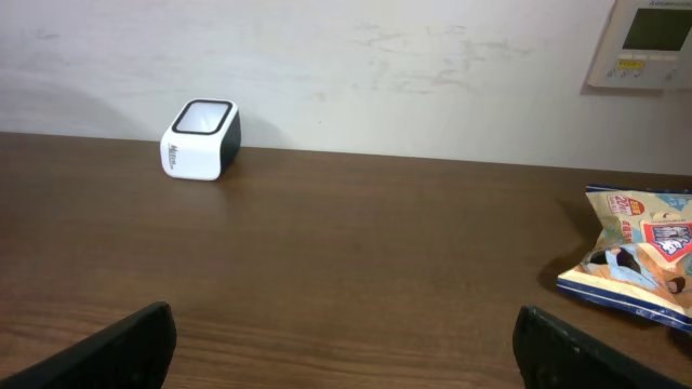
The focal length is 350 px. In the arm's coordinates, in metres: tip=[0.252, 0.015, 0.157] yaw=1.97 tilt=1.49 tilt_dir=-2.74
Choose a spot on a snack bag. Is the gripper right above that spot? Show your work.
Snack bag: pixel (630, 276)
Where the gripper would land: below the picture
Gap right in the picture ~ 0.273 m
Gap up in the picture ~ 0.184 m
Picture right, in the arm's axes = (cos(yaw), sin(yaw)) = (cos(1.97), sin(1.97)) = (-0.389, 0.921)
Picture up, in the arm's axes = (-sin(yaw), cos(yaw)) = (-0.921, -0.389)
Move = gap right * picture right + gap up * picture up = 0.273 * (-0.389, 0.921) + 0.184 * (-0.921, -0.389) = (-0.276, 0.180) m
Target = tip + move = (0.252, 0.015) + (-0.276, 0.180) = (-0.024, 0.195) m
Distance to move = sqrt((-0.276)**2 + 0.180**2) = 0.330 m
Lined up (within 0.02 m)? 0.330 >= 0.02, so no
